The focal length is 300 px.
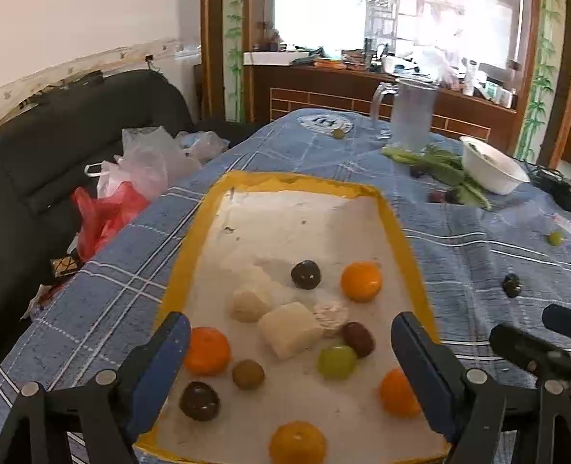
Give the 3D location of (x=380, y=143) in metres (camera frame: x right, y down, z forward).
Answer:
(0.186, -0.173, 0.544)

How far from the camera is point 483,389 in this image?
0.060 meters

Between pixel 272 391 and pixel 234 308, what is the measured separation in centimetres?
6.9

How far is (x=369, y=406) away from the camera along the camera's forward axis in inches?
6.57

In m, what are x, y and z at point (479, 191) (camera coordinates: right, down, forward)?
(0.320, -0.067, 0.412)

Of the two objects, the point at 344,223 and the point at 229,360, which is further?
the point at 344,223

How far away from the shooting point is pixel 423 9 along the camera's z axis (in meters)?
0.910

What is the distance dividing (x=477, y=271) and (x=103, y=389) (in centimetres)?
32.8

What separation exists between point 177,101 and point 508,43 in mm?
1541

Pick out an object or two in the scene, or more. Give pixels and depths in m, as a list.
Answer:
- green grape [336,362]: 0.180 m
- yellow-rimmed tray [185,256]: 0.224 m
- blue checked tablecloth [476,247]: 0.291 m

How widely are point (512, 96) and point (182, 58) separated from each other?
161.4cm

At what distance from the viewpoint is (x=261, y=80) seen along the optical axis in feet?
3.960

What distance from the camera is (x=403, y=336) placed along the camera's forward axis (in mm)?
97

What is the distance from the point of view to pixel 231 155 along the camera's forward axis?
18.40 inches

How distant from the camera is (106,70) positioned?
0.964 metres

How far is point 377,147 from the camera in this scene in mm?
532

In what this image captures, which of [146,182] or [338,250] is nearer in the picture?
[338,250]
